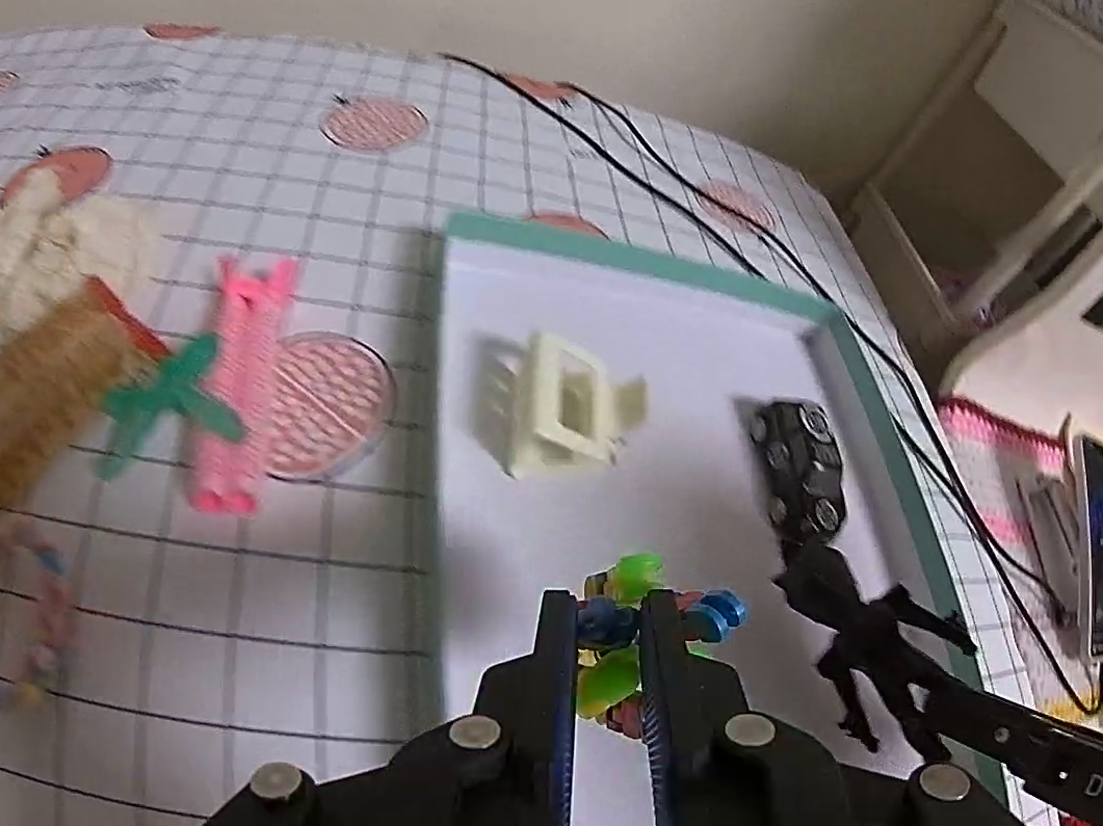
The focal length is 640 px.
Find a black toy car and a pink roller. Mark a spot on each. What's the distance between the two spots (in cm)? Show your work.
Black toy car: pixel (790, 432), depth ~ 28.1 cm
Pink roller: pixel (253, 301), depth ~ 21.2 cm
Offset across the image ~ 22.3 cm
Depth offset = 28.1 - 21.2 = 6.9 cm
Total distance = sqrt(offset across the image**2 + depth offset**2) = sqrt(22.3**2 + 6.9**2) = 23.3 cm
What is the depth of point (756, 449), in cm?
30.0
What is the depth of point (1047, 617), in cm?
34.7
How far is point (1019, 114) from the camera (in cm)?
40.9
